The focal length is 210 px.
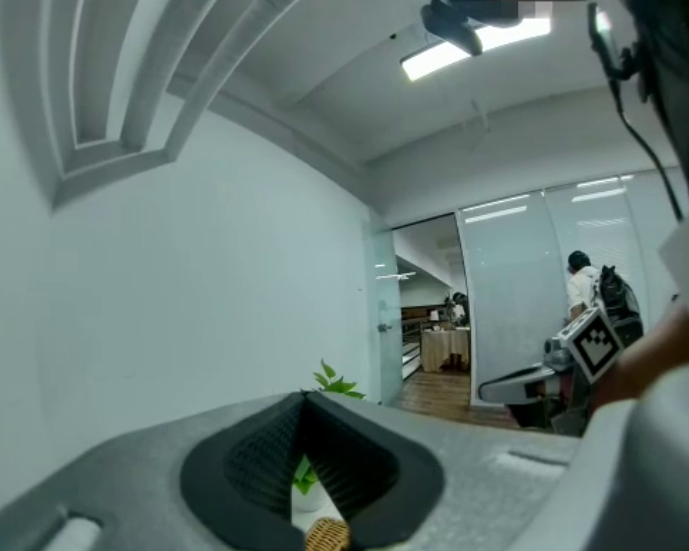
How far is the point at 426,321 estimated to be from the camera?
416.9 centimetres

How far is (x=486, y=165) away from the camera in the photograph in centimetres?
243.2

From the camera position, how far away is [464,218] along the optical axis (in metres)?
2.60

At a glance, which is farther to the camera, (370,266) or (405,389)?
(405,389)

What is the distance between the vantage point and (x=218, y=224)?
3.476 feet

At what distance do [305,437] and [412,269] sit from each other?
4140 mm

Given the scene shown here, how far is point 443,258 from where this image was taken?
140.59 inches

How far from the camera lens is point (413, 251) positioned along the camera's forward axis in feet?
12.55

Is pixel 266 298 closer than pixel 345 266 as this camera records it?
Yes

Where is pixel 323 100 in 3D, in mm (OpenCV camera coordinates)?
(-158, -2007, 2108)

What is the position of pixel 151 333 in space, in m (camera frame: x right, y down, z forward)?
(-0.833, 0.250, 0.688)

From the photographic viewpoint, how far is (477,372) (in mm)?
2271

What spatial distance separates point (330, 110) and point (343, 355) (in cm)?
273.0

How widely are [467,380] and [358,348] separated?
2277 millimetres

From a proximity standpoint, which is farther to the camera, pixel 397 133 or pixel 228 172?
pixel 397 133

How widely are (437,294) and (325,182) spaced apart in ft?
10.22

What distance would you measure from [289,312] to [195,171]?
1.06m

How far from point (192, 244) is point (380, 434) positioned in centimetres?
117.6

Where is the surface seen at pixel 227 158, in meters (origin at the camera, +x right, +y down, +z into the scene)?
(-0.720, -0.769, 1.163)

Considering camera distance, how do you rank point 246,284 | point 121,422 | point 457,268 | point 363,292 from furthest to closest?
point 457,268
point 363,292
point 246,284
point 121,422

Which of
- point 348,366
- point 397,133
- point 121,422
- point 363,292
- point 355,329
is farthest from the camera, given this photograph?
point 397,133

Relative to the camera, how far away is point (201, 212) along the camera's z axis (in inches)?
38.67

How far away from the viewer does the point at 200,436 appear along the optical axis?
4.9 centimetres
